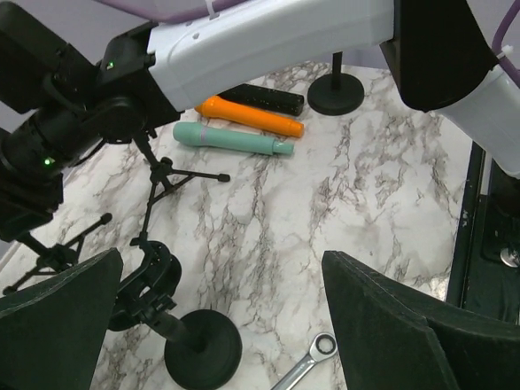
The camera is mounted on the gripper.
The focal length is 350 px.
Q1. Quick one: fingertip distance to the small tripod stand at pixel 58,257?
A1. ~41.1 cm

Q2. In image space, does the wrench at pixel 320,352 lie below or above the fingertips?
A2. below

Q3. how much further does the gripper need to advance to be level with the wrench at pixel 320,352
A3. ~7.3 cm

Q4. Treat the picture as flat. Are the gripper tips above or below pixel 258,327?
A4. above

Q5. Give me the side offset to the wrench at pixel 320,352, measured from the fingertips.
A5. 11.3 cm right

